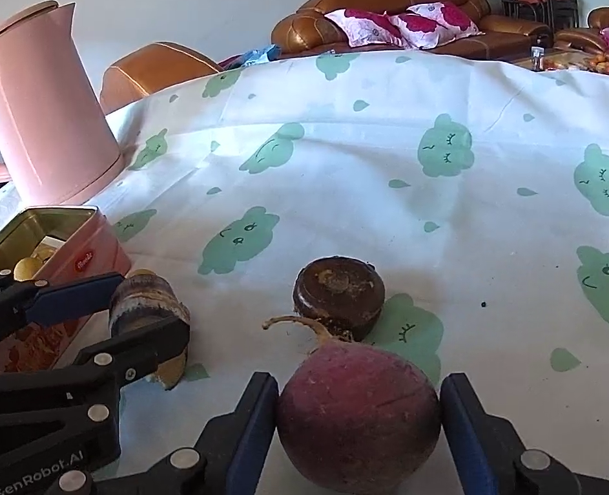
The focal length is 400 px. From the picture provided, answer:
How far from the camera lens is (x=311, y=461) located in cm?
9.6

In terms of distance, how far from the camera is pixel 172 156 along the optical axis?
40.4cm

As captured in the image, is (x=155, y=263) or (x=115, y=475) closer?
(x=115, y=475)

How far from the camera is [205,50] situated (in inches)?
92.00

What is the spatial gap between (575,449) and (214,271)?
204mm

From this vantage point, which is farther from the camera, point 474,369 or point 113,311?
point 113,311

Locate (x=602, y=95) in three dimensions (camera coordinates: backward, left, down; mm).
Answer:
(-228, -226, -127)

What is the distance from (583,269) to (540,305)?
39 millimetres

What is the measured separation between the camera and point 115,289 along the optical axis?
7.27 inches

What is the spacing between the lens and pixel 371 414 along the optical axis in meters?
0.093

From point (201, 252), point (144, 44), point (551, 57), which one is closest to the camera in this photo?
point (201, 252)

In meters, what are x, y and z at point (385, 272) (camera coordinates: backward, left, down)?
(-0.198, -0.041, 0.013)

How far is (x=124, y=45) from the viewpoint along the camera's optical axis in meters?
2.047

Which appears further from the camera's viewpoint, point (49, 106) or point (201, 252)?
point (49, 106)

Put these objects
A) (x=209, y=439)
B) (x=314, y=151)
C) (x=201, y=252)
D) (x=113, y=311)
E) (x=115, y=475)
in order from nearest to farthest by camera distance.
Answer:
1. (x=209, y=439)
2. (x=115, y=475)
3. (x=113, y=311)
4. (x=201, y=252)
5. (x=314, y=151)

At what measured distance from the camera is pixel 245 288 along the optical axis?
0.213 m

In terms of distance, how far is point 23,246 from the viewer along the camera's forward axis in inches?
12.08

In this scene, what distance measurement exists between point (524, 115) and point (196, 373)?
282 mm

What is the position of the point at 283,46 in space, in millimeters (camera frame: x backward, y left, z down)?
(-2372, 170, -1321)

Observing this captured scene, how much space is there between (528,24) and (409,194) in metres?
3.453

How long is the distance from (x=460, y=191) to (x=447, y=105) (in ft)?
0.313

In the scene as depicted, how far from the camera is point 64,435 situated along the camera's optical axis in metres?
0.087

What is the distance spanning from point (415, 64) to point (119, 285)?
0.284 metres
